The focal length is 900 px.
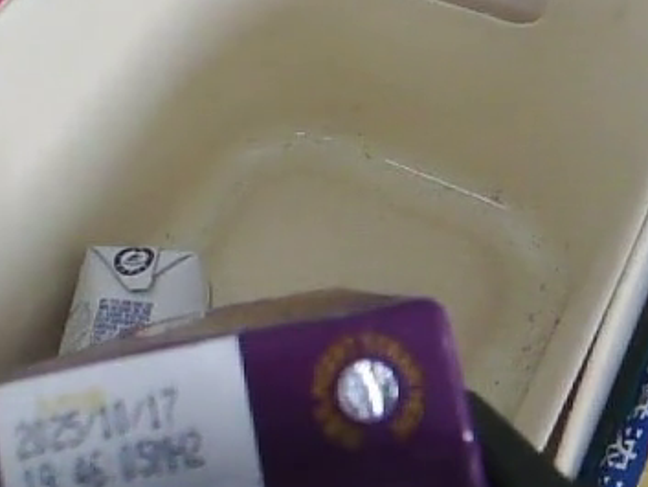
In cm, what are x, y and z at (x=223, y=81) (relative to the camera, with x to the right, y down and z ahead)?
(-3.9, -6.3, 35.0)

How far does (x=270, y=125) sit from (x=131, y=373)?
314 millimetres

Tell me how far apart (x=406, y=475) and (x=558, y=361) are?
0.117 metres

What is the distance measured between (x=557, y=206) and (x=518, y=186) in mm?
19

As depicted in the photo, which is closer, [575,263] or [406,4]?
[406,4]

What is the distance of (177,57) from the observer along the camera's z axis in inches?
12.78

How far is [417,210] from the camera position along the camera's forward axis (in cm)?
37.7

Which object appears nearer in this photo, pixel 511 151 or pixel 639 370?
pixel 639 370

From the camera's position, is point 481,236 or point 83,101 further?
point 481,236

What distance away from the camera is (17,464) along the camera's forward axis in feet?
0.248

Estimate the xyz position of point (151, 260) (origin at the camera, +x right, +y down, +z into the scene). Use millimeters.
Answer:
(-60, 6, 309)

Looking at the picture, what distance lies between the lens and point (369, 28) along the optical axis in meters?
0.334

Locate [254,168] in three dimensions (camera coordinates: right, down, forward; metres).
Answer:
(-0.030, -0.033, 0.388)

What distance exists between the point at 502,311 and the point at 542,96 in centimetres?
8.7

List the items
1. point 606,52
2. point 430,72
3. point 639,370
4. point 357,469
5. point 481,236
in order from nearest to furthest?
point 357,469 → point 639,370 → point 606,52 → point 430,72 → point 481,236

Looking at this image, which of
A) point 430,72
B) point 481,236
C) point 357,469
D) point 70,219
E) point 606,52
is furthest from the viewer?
point 481,236

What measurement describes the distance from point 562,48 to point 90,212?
167mm

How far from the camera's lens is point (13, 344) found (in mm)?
307

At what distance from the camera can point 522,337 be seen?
34.6 cm

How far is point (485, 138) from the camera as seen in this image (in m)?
0.347

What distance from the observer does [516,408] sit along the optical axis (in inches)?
13.00

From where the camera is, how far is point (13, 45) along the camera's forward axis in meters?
0.256
